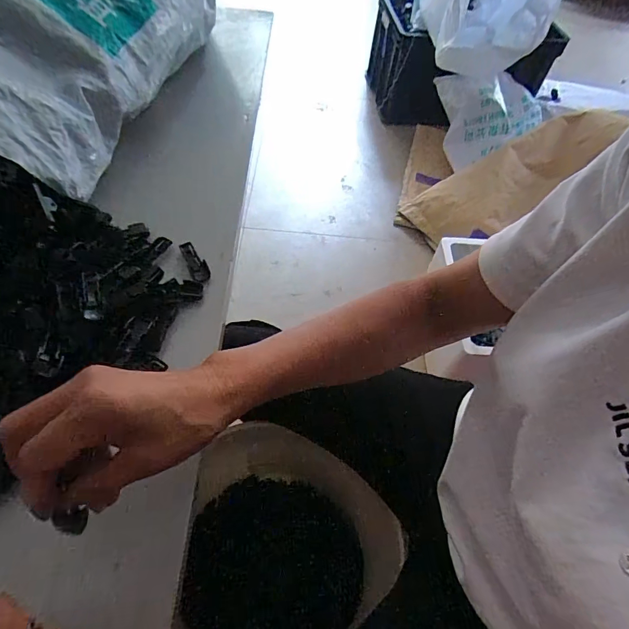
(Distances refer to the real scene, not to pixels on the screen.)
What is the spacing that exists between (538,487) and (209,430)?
0.658 feet

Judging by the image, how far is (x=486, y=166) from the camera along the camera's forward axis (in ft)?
4.179

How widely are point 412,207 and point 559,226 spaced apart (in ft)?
3.583

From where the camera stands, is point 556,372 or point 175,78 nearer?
point 556,372

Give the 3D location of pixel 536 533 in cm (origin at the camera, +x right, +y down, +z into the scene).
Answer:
(13.1, 12.9, 24.3)

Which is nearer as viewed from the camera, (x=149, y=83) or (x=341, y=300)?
(x=149, y=83)

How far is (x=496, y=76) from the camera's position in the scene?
1355 millimetres

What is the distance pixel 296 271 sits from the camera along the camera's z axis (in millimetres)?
1227

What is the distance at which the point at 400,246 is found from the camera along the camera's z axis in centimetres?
125.3

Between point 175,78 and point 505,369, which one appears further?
point 175,78

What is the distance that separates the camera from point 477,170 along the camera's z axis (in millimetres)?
1262

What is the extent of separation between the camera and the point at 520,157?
4.123 ft

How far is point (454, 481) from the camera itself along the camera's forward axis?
1.209 feet

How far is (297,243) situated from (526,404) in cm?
101.9

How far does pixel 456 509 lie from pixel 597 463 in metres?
0.166

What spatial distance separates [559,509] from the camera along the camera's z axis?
0.233 meters

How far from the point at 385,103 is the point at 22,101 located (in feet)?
4.863

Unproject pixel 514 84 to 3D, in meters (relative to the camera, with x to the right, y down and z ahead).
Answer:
(0.700, -0.804, 1.442)

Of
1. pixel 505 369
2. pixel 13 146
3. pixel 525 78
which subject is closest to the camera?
pixel 505 369

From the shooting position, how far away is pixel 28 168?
37.7cm

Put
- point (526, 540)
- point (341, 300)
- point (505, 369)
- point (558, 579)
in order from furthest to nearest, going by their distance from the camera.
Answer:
1. point (341, 300)
2. point (505, 369)
3. point (526, 540)
4. point (558, 579)

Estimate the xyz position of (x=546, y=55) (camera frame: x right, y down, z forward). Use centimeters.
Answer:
(78.0, -87.1, 138.4)

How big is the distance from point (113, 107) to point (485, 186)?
1059 millimetres
